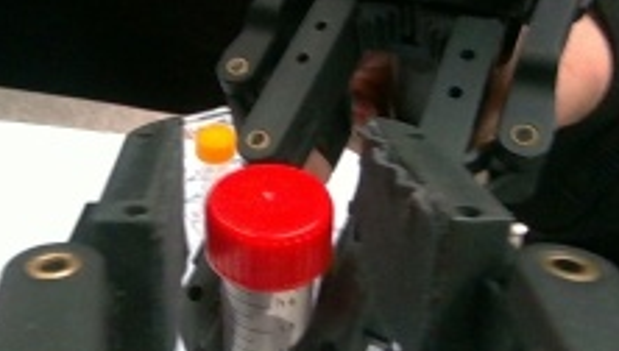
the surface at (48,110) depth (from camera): 143.1cm.
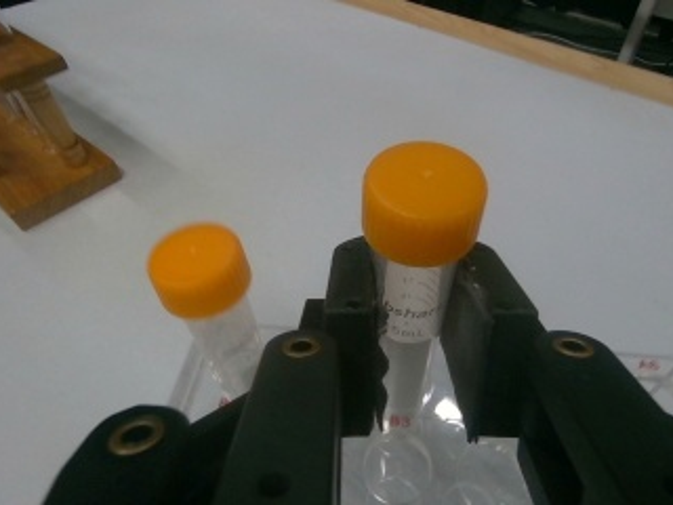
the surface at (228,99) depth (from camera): 38.6cm.
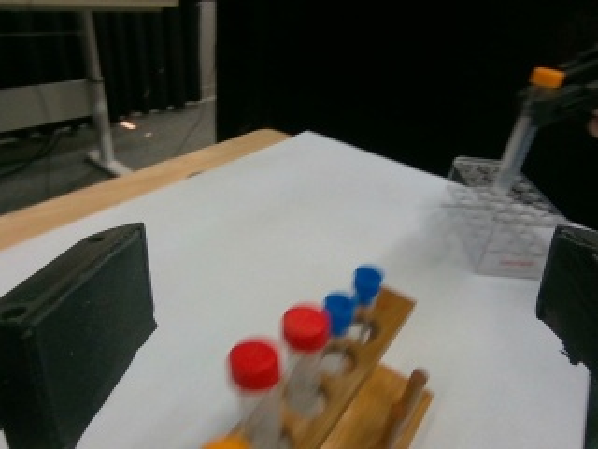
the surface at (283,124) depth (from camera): 161.9cm.
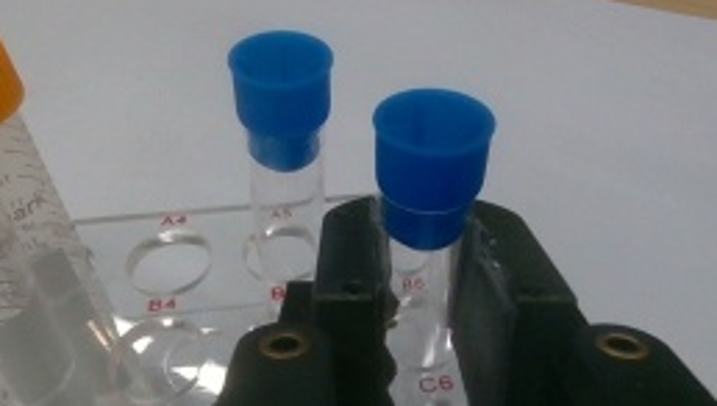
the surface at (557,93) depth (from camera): 30.5cm.
